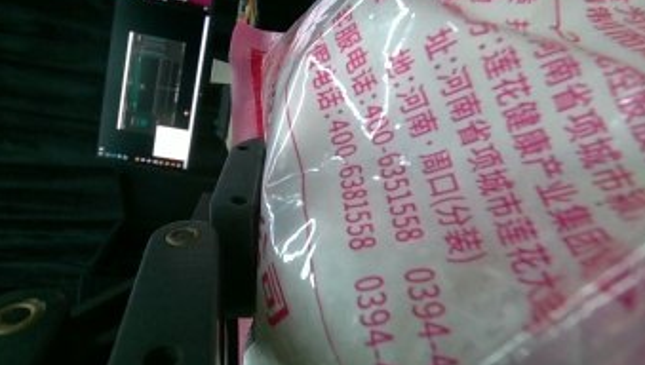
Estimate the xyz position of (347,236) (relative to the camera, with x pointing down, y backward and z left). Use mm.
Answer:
(10, -77, -4)

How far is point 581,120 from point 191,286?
70mm

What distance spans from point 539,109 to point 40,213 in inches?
88.72

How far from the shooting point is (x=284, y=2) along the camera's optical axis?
107.7 cm

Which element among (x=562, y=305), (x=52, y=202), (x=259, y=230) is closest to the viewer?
(x=562, y=305)

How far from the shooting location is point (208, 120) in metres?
1.668

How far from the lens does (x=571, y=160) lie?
70 mm

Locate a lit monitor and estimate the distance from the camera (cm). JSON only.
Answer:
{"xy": [153, 88], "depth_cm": 159.5}

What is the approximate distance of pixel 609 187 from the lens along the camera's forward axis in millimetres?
67

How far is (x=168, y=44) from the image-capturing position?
1564 mm

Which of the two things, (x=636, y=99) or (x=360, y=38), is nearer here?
(x=636, y=99)

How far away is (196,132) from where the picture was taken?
1.679 metres

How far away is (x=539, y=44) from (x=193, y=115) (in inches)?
66.00

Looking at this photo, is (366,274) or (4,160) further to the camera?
(4,160)

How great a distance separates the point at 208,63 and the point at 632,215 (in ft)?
5.500

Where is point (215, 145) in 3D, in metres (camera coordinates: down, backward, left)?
(-0.156, -1.708, 0.448)

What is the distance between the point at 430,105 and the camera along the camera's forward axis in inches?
3.20

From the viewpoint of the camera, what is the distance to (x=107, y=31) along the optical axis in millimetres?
1736
